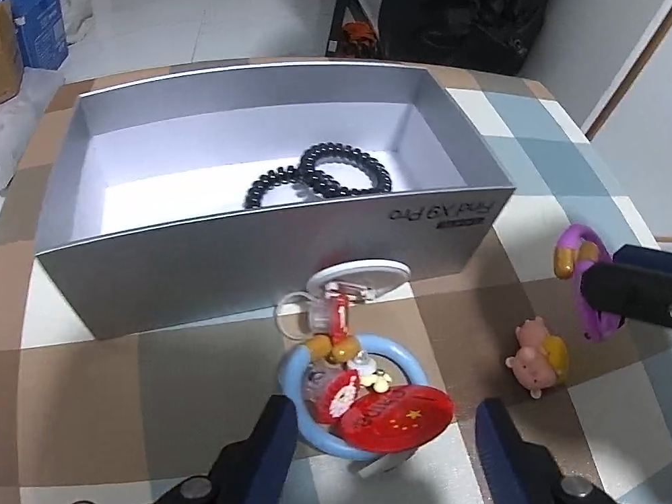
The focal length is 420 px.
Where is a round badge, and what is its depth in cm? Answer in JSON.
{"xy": [405, 417], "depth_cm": 14.2}
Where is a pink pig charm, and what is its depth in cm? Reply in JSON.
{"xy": [539, 365], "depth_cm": 16.9}
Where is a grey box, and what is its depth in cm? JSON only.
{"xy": [147, 238], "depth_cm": 11.3}
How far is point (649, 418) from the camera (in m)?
0.190
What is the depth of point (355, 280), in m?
0.167
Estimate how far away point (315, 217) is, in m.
0.135
